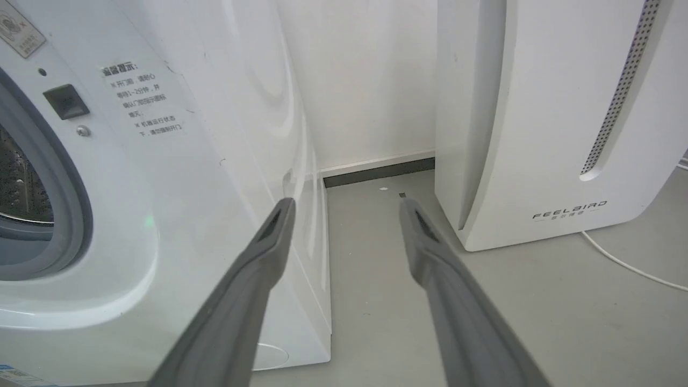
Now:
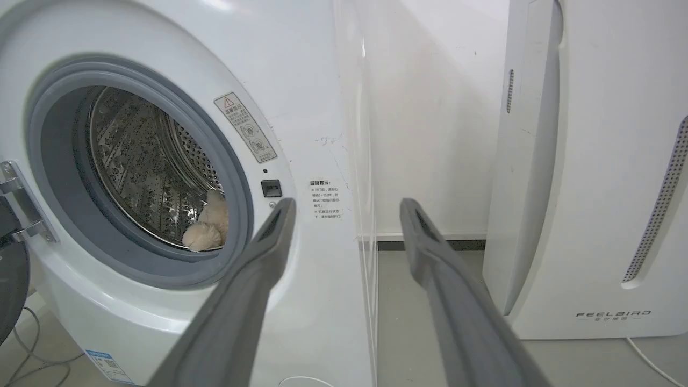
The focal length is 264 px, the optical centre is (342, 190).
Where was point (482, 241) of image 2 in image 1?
[431, 159]
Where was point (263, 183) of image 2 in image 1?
[49, 94]
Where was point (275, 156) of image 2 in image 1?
[43, 39]
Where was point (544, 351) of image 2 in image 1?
[499, 260]
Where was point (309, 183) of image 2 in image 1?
[102, 72]
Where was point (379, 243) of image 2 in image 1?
[326, 179]
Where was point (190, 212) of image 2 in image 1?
hidden
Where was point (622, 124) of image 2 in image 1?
out of view
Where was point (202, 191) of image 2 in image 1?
hidden
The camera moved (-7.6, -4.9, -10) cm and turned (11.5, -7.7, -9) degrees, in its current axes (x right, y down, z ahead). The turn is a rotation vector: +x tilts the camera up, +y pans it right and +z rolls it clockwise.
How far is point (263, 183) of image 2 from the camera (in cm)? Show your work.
Match in image 1: (49, 94)
Lens distortion: too large to triangulate
Estimated depth ≈ 31.3 cm
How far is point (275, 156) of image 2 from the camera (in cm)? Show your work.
Match in image 1: (43, 39)
Lens distortion: too large to triangulate
Estimated depth ≈ 29.7 cm
